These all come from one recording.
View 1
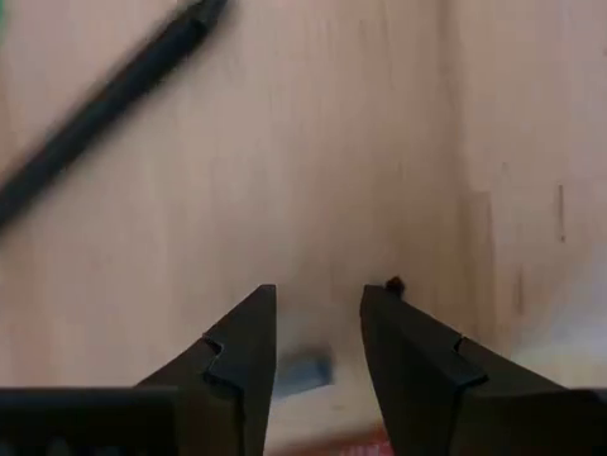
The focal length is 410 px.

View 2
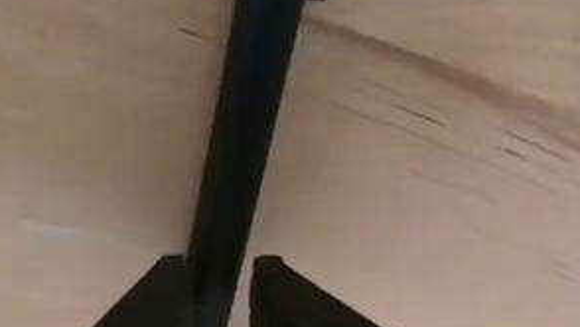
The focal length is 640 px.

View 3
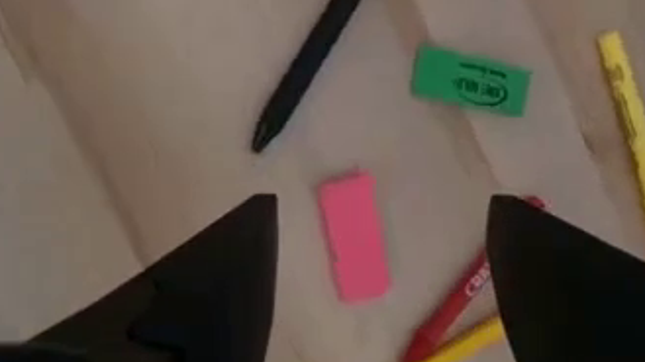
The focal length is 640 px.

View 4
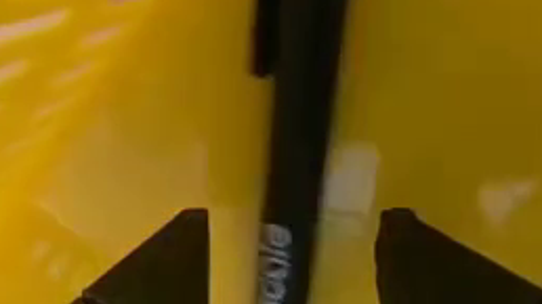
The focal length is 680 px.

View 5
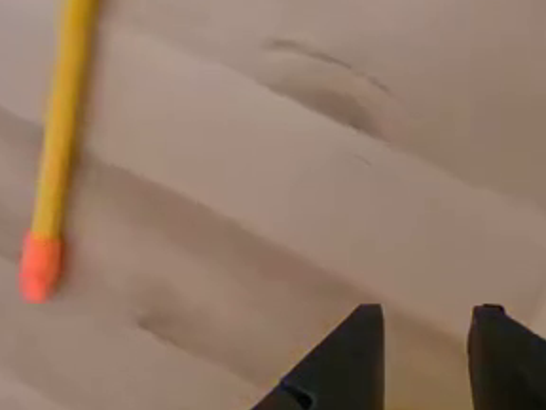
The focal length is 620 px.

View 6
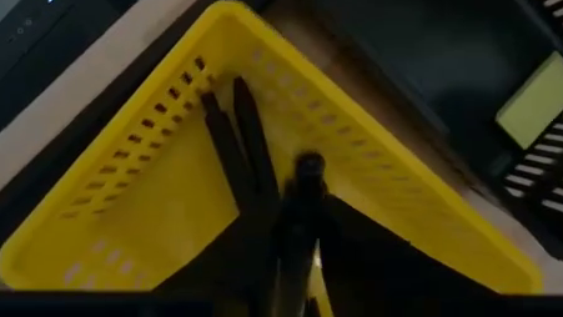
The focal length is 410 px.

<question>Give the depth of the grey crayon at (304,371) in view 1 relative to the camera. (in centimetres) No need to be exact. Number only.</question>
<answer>11</answer>
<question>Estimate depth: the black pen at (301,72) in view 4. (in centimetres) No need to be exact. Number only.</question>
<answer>10</answer>
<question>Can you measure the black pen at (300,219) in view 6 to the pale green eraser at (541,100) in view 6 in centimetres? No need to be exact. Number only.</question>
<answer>16</answer>
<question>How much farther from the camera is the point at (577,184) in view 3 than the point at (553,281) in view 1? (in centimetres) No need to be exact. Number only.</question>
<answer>17</answer>
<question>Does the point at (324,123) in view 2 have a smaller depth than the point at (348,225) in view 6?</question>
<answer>no</answer>
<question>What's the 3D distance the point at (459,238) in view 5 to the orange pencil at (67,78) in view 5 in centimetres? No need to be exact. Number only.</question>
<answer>12</answer>
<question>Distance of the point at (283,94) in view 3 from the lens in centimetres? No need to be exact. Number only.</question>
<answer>23</answer>
